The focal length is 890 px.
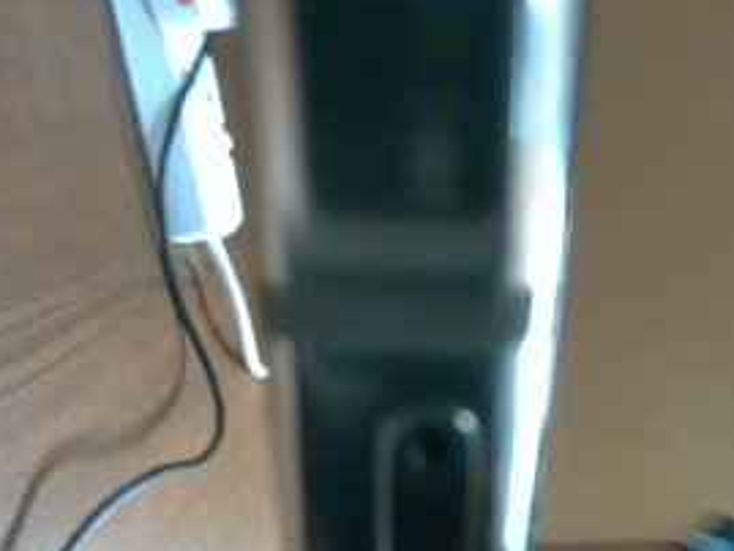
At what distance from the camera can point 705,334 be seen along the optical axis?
81.4 cm

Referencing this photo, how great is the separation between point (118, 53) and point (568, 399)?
0.57 meters

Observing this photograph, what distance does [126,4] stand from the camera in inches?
17.81

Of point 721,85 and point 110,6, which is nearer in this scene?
point 110,6

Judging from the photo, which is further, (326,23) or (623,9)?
(623,9)

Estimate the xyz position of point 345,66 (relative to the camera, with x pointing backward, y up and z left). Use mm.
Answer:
(-47, 11, 1)

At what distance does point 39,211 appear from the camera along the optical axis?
365mm

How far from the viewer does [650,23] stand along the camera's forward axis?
776 mm

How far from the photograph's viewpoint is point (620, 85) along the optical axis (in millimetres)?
791

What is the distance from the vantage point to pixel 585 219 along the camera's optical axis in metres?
0.82

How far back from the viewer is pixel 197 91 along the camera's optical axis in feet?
1.55

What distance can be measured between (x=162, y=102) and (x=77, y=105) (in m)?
0.06

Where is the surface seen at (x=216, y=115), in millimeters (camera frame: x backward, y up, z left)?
(-491, 84, 79)

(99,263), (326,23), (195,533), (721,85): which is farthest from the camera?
(721,85)

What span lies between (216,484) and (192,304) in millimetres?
99

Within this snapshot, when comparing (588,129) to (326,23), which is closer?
(326,23)

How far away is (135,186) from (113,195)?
2.3 cm

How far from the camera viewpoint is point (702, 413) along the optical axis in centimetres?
82.9

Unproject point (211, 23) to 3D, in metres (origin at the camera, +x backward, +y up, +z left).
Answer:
(-0.438, 0.119, 0.073)

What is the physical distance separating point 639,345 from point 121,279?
1.839 ft

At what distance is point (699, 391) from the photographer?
0.82m

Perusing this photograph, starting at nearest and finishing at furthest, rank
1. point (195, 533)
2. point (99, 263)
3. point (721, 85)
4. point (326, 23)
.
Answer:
point (326, 23) → point (99, 263) → point (195, 533) → point (721, 85)

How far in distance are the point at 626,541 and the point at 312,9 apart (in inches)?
36.10
